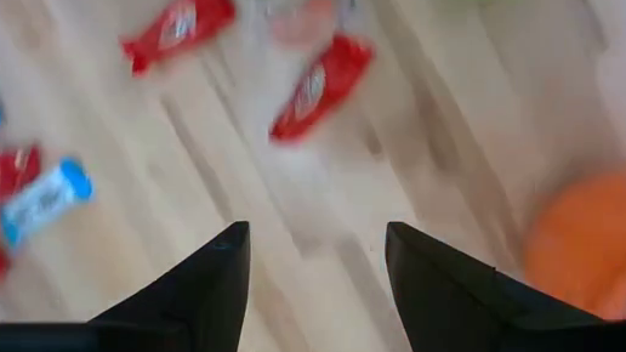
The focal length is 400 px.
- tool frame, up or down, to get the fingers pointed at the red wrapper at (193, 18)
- up
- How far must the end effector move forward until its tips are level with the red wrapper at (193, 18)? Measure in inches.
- 7.4 inches
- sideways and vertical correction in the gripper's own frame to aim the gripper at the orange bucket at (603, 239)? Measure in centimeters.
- right by 12.4 centimeters and down by 2.8 centimeters
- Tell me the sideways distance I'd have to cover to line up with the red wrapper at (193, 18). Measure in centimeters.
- left by 7.6 centimeters
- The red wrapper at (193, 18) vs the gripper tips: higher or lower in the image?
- higher
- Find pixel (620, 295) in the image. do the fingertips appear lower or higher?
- higher
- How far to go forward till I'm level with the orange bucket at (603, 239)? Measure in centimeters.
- 5.2 centimeters
